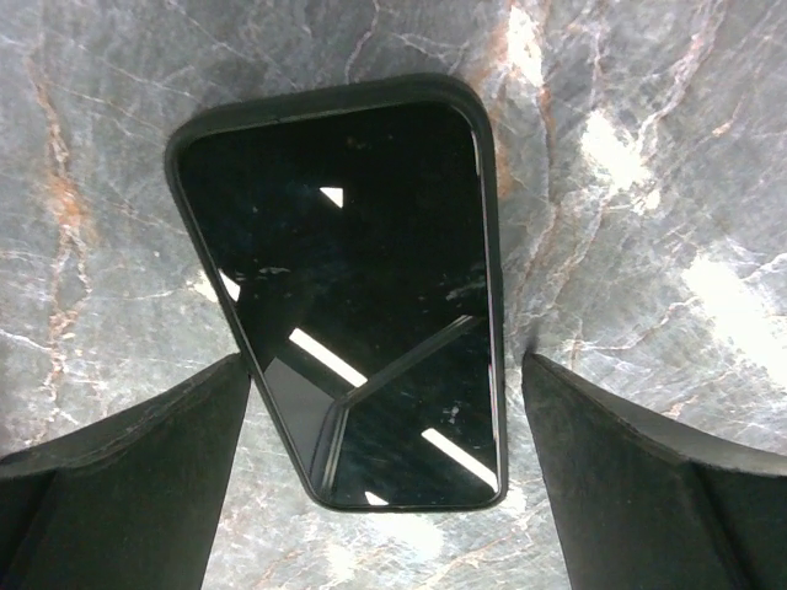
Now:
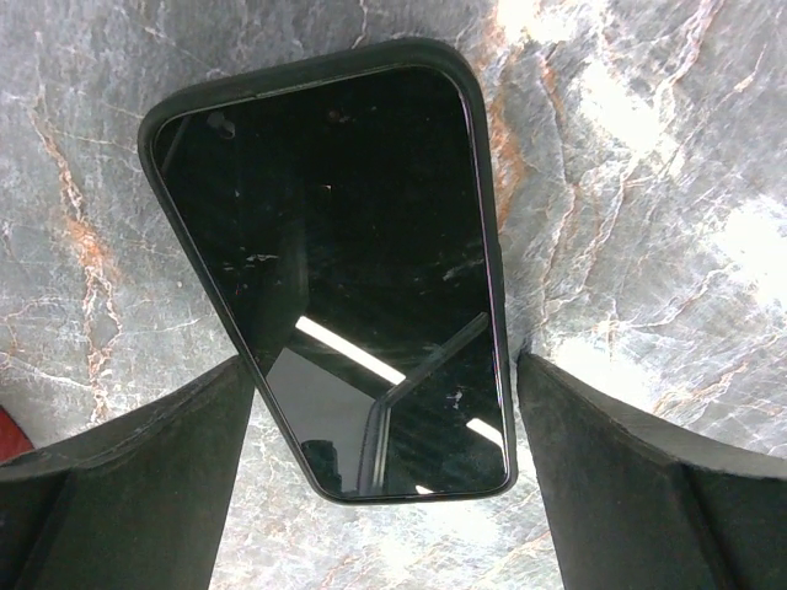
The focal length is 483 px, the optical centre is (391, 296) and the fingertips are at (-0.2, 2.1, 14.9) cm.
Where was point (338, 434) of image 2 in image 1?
[297, 431]
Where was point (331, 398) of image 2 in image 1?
[294, 395]
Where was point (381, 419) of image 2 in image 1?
[338, 420]
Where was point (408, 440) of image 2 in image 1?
[363, 443]
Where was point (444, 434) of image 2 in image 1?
[400, 441]
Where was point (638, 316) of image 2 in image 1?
[602, 338]
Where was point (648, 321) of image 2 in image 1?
[611, 344]
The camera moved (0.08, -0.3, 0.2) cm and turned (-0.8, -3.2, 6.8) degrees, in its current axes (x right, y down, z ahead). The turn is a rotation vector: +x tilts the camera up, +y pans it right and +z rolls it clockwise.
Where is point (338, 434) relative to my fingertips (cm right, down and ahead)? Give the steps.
Match in image 1: (297, 431)
Lens distortion: small
With the camera's turn undone = (297, 431) rotated by (0.8, 3.2, -6.8) degrees = (341, 431)
Shift in x = 341 − 338 = 3 px, too small to triangulate
Depth ≈ 16.2 cm
Right of the camera = (x − centre x) × depth / focal length = (338 − 391) × 16.2 / 483 = -1.8 cm
Down from the camera = (y − centre y) × depth / focal length = (434 − 296) × 16.2 / 483 = 4.6 cm
From the fingertips = (right, down, depth) − fingertips = (-1.8, 4.6, 16.2) − (-0.2, 2.1, 14.9) = (-1.6, 2.5, 1.3) cm
Between the fingers? no
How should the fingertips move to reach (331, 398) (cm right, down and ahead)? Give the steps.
Match in image 1: (294, 395)
Lens distortion: small
With the camera's turn undone = (294, 395) rotated by (0.8, 3.2, -6.8) degrees = (334, 396)
Shift in x = 334 − 331 = 3 px, too small to triangulate
Depth ≈ 15.2 cm
Right of the camera = (x − centre x) × depth / focal length = (331 − 391) × 15.2 / 483 = -1.9 cm
Down from the camera = (y − centre y) × depth / focal length = (398 − 296) × 15.2 / 483 = 3.2 cm
From the fingertips = (right, down, depth) − fingertips = (-1.9, 3.2, 15.2) − (-0.2, 2.1, 14.9) = (-1.7, 1.1, 0.3) cm
Between the fingers? yes
